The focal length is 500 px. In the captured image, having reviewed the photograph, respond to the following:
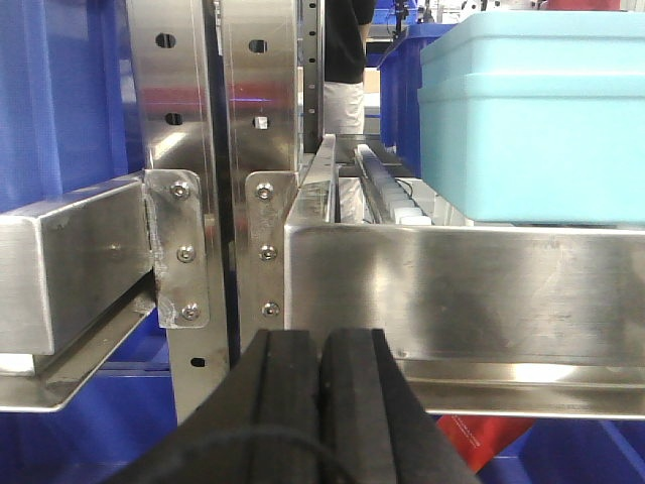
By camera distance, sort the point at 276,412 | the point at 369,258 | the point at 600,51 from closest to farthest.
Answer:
the point at 276,412
the point at 369,258
the point at 600,51

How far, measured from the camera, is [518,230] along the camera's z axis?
0.237m

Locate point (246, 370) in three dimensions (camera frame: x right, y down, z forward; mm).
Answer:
(-12, 29, 95)

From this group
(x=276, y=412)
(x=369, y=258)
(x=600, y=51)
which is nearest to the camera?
(x=276, y=412)

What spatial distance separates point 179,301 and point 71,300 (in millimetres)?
119

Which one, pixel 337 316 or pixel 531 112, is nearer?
pixel 337 316

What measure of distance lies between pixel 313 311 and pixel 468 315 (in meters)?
0.073

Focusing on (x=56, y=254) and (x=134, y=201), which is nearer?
(x=56, y=254)

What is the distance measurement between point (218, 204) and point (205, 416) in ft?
0.943

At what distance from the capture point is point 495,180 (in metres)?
0.327

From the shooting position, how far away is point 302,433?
7.5cm

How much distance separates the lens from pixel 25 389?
0.257 metres

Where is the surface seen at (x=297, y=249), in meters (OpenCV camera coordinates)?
(-0.006, 0.014, 0.231)

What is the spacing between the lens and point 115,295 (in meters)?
0.320

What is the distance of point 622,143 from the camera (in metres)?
0.318

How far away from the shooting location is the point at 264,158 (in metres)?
0.350

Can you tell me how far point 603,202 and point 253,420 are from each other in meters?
0.303

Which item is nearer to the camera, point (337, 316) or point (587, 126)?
point (337, 316)

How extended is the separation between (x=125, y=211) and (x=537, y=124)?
27.0 centimetres

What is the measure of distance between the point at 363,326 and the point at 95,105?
24.6 cm

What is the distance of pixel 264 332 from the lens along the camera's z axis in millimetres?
113

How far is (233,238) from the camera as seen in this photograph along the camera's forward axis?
0.376 meters

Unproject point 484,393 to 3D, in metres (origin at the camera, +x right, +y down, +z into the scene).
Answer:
(0.085, 0.086, 0.247)
